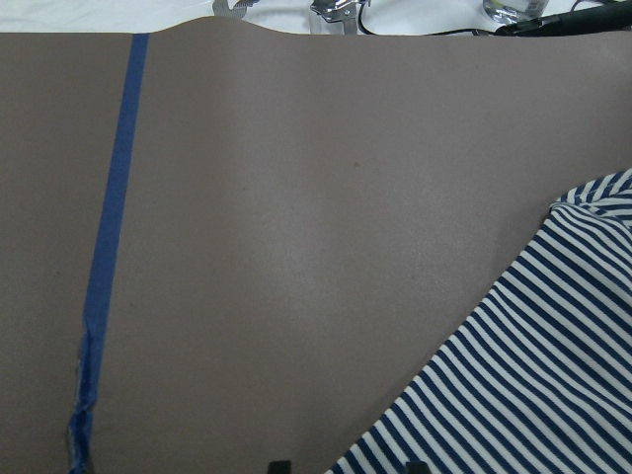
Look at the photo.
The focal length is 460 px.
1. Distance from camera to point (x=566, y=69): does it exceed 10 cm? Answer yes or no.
yes
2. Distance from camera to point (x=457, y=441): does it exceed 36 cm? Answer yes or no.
no
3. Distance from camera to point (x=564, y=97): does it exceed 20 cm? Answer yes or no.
yes
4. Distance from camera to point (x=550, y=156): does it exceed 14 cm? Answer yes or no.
yes
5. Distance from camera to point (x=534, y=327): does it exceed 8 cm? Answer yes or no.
yes
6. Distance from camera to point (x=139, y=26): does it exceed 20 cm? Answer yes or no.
yes
